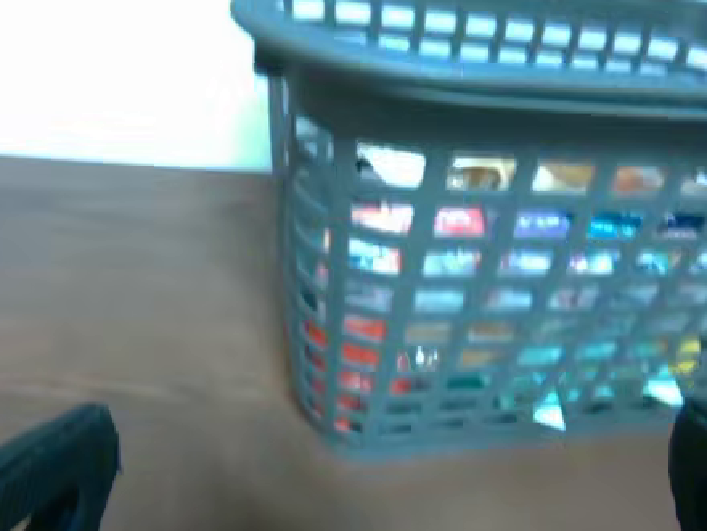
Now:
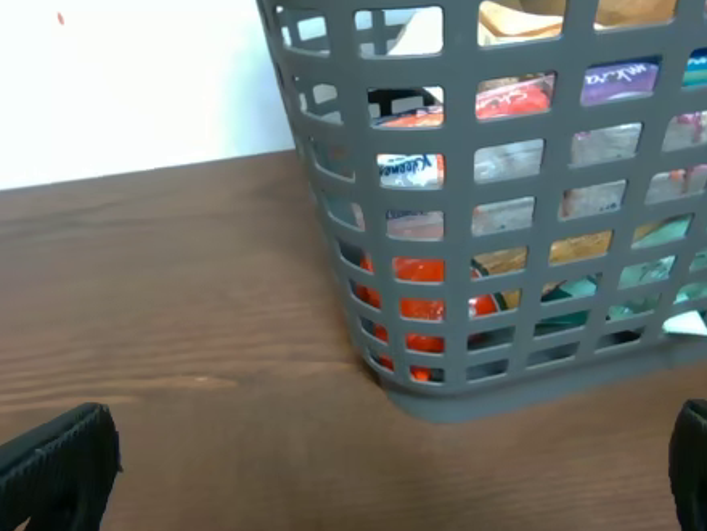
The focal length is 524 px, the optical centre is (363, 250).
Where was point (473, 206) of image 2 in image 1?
[408, 323]
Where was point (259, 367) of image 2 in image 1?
[208, 386]
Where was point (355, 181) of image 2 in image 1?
[327, 289]
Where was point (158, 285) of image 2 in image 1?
[124, 289]
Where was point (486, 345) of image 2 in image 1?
[399, 412]
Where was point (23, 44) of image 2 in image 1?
[30, 28]
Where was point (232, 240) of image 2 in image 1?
[197, 257]
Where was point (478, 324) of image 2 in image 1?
[395, 398]
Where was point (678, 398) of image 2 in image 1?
[537, 470]
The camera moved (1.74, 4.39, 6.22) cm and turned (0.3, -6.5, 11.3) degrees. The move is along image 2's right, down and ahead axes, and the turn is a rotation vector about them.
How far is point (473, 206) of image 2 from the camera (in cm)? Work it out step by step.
In image 1: (408, 323)
Lens distortion: small
Corrected for the turn = (408, 323) rotated by (-0.3, 6.5, -11.3) degrees = (482, 311)
Parallax in y = 311 - 206 = 105 px
Pixels from centre = 311 - 250 = 61 px
Depth = (focal length * move down - pixels from centre * move ahead) / parallax = (524 * 4.39 - 61 * 6.22) / 105 = (2300.36 - 379.42) / 105 = 1920.94 / 105 = 18.3 cm
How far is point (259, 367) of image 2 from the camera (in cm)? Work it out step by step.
In image 1: (208, 386)
Lens distortion: small
Corrected for the turn = (208, 386) rotated by (-0.3, 6.5, -11.3) degrees = (299, 407)
Parallax in x = 299 - 259 = 40 px
Pixels from centre = 299 - 363 = -64 px
Depth = (focal length * move right - pixels from centre * move ahead) / parallax = (524 * 1.74 - (-64) * 6.22) / 40 = (911.76 - (-398.08)) / 40 = 1309.84 / 40 = 32.7 cm
